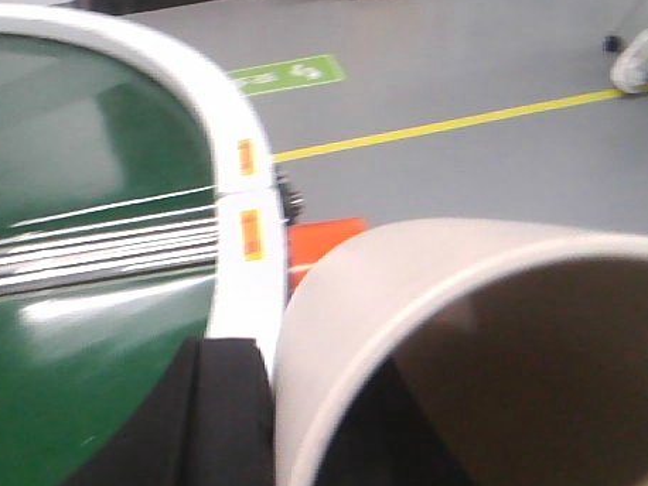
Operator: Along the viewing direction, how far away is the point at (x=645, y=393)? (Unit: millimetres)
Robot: Looks like 142 mm.
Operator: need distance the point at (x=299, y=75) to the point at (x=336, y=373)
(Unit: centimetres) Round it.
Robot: My estimate is 289 cm.
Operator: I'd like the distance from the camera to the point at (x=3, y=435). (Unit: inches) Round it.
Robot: I'd say 22 in.
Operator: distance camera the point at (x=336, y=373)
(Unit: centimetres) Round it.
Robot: Around 9 cm.
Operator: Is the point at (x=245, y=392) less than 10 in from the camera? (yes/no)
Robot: yes
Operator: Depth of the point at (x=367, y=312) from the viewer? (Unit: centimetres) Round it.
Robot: I'd estimate 10 cm.
